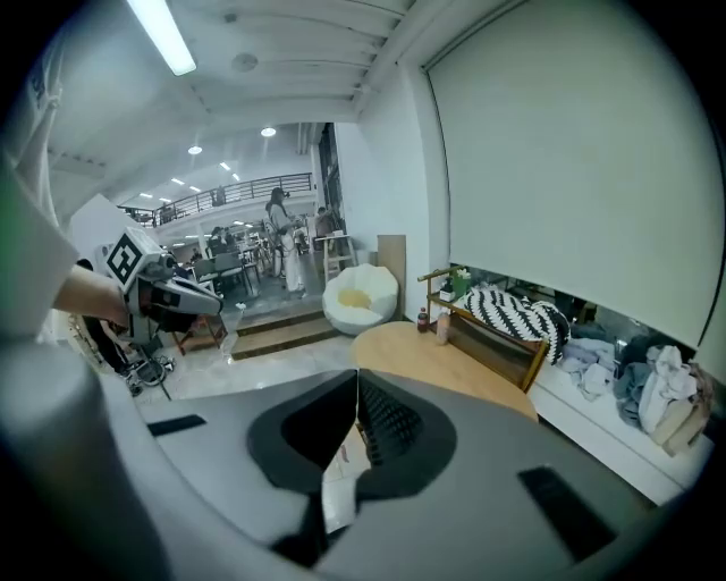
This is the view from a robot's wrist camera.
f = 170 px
I want to know how far the point at <242, 354> is from the point at <288, 397>. In cm, please. A rough figure will do. Don't use digits. one hundred ninety-nine centimetres
ok so the point at <416, 194> and the point at <408, 285>, which one is further away from the camera in this shot the point at <408, 285>
the depth at the point at <491, 148>? In cm, please. A rough figure will do. Don't use digits. seventy-eight centimetres
Figure out the depth difference between the point at <242, 354> and the closer point at <288, 397>
In cm, please. A rough figure will do. Don't use digits. one hundred forty-five centimetres
Depth estimate for the point at <346, 166>, please. In cm, please. A rough figure will do. Don't use digits. two hundred seventy-two centimetres
